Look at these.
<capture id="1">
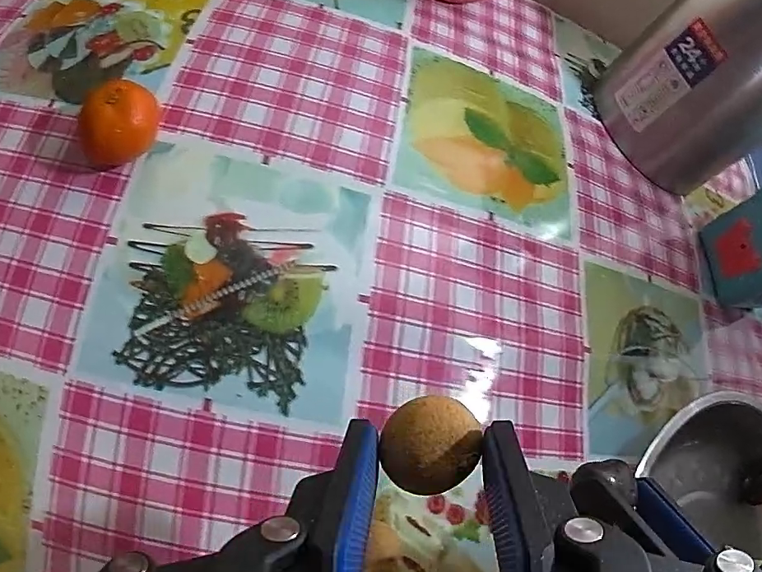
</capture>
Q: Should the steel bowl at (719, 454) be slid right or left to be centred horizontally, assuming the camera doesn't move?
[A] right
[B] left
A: B
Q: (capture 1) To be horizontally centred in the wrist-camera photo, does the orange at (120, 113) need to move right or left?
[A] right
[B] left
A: A
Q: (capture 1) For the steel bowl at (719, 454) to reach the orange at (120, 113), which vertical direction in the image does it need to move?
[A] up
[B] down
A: A
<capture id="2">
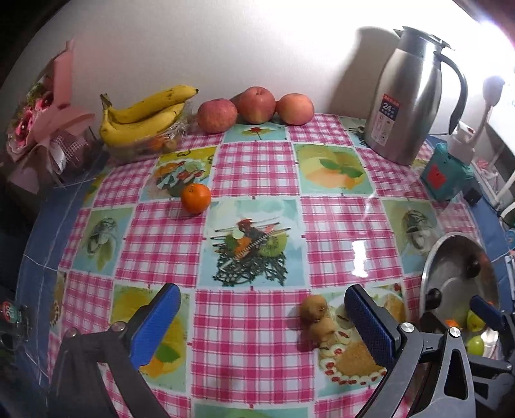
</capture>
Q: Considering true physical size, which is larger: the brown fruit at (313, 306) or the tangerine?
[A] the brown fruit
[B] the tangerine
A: B
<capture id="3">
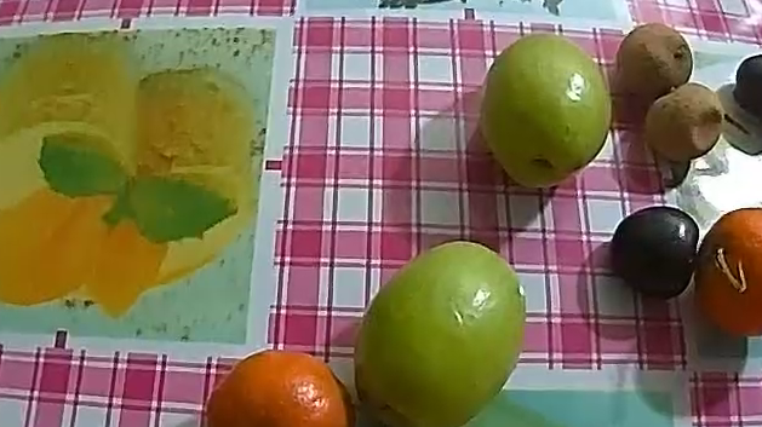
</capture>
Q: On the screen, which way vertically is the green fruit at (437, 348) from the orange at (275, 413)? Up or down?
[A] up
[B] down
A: A
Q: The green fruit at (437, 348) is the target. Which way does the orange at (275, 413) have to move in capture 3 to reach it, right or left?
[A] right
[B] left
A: A
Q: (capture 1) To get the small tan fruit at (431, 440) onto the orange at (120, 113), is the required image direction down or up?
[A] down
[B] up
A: B
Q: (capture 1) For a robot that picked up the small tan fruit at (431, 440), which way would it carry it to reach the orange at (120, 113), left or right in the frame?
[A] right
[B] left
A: B
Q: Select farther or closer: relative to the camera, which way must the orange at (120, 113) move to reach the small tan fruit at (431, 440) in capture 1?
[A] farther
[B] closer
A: B
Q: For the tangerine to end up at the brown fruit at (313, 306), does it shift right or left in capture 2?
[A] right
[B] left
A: A
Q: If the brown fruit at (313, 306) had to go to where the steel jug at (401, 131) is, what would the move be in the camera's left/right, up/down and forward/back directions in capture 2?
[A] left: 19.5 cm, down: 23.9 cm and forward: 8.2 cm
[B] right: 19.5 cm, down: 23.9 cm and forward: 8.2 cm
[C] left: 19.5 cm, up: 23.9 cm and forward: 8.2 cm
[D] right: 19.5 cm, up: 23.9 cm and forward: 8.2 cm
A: D
